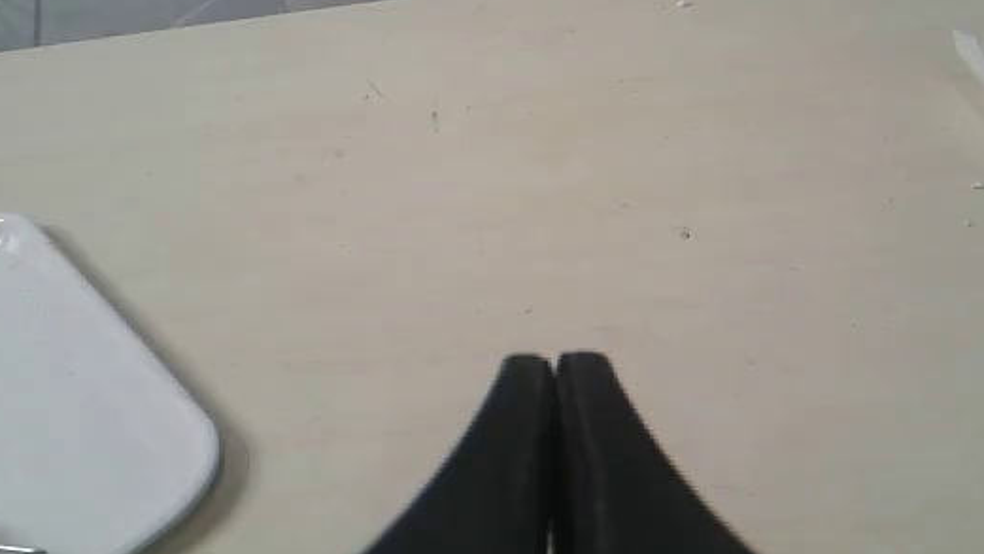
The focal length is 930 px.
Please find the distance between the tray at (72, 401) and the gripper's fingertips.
32.3 cm

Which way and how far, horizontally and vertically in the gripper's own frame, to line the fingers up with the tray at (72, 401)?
left by 19.0 cm / down by 14.3 cm

